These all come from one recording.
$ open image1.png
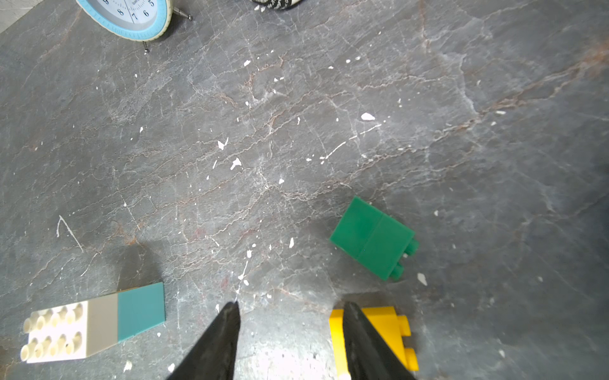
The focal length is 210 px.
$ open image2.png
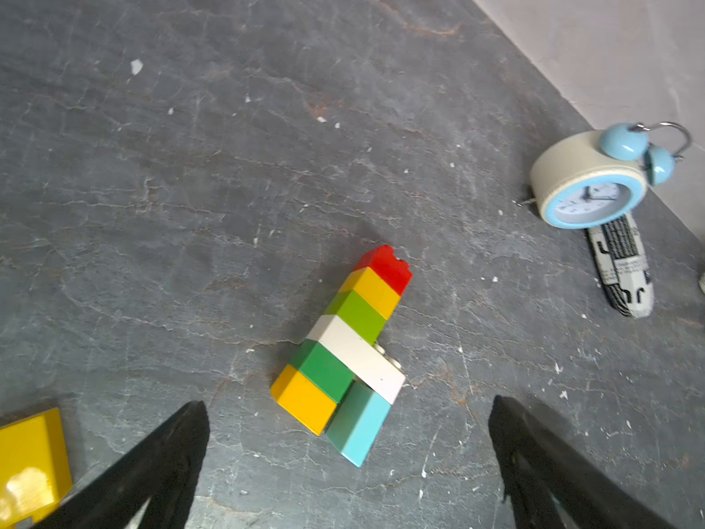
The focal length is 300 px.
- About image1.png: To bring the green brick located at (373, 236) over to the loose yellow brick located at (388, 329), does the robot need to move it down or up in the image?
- down
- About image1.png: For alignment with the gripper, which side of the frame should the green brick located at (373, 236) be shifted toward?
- left
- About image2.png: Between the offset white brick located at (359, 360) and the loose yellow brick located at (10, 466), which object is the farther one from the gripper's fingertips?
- the loose yellow brick
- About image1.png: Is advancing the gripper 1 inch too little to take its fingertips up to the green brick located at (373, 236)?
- yes
